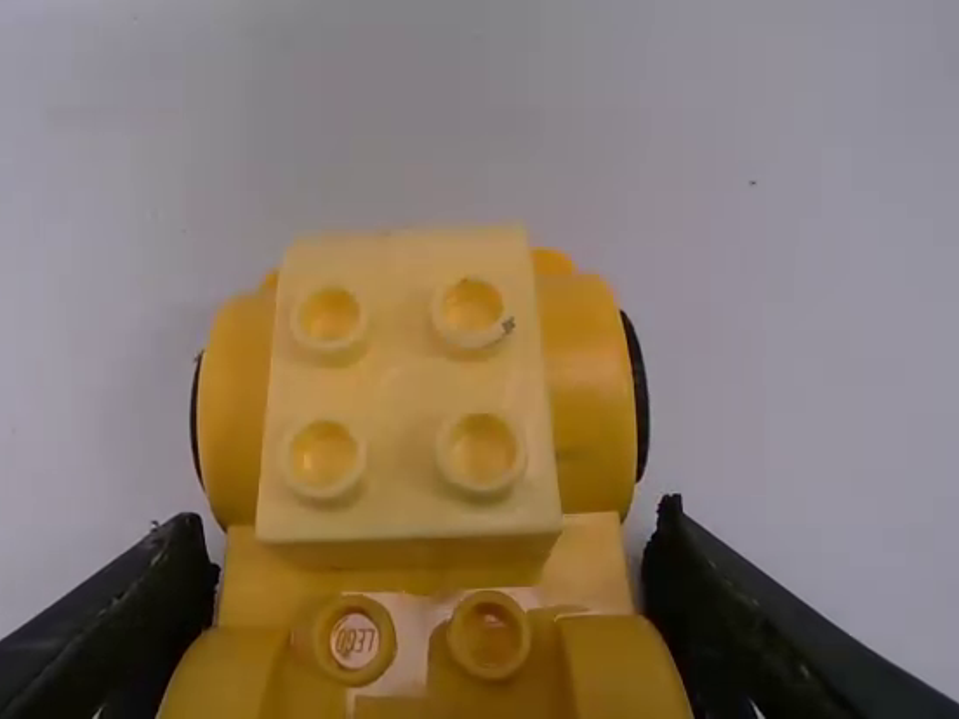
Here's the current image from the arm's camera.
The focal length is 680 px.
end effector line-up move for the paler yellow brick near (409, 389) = 0.2 cm left and 3.1 cm up.
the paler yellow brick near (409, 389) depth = 7.6 cm.
